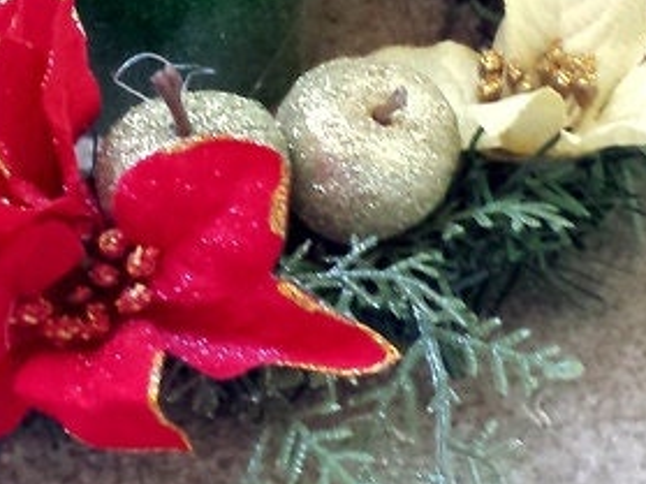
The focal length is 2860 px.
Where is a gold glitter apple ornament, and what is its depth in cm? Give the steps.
Pixel: (179, 126)
Edge pixels: (98, 147), (269, 110)
Span in pixels = √((269 − 98)² + (147 − 110)²) = 175 px
True span ≈ 4.1 cm
Distance from the camera = focal length × true span / span in pixels = 2860 × 4.1 / 175 = 67.0 cm
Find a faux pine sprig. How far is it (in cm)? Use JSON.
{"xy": [383, 443], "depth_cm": 69.4}
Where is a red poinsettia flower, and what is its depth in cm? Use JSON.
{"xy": [35, 255], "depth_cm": 64.5}
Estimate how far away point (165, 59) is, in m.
0.742
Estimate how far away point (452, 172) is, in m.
0.679
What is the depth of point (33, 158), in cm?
66.2
